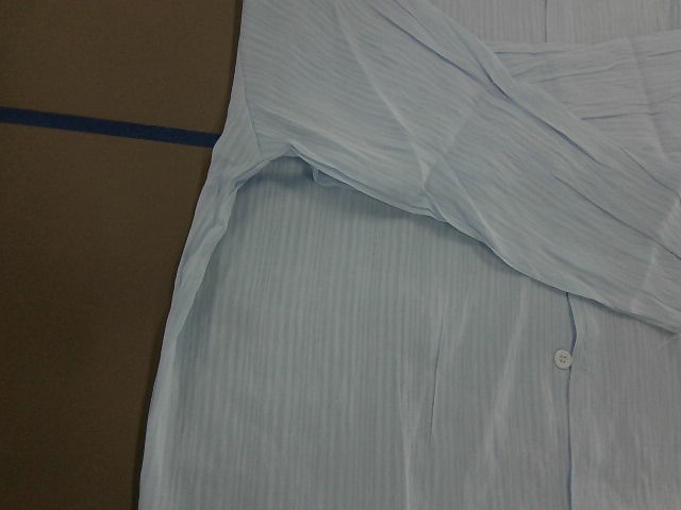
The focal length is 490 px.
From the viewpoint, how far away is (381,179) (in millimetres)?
319

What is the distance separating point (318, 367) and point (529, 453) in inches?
5.68

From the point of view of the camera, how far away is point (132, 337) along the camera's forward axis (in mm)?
276

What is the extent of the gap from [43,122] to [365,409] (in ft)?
0.839

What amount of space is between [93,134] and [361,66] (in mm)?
179

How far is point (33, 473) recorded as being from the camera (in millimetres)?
253

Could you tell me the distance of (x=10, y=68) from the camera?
0.964ft

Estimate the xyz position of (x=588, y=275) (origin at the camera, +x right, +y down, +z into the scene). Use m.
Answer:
(0.173, 0.012, 0.345)

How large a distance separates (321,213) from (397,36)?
0.146 metres

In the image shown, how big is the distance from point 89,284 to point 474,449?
0.247m

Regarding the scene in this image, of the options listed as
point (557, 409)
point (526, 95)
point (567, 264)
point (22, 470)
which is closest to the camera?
point (22, 470)

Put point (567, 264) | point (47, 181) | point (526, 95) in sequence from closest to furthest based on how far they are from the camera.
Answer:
point (47, 181)
point (567, 264)
point (526, 95)

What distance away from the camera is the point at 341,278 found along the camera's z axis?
0.309 meters

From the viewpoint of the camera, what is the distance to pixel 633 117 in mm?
385

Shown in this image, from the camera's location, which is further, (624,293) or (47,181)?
(624,293)

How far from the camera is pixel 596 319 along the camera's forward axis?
339mm

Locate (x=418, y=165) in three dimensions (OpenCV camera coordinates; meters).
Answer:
(0.052, -0.062, 0.330)

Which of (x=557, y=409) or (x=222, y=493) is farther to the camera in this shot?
(x=557, y=409)

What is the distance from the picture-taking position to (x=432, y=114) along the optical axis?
34.4 cm

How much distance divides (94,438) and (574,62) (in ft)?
1.376

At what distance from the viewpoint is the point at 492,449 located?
12.04 inches

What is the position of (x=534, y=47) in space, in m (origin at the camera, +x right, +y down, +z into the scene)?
(0.149, -0.163, 0.381)

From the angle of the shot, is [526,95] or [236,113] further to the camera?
[526,95]
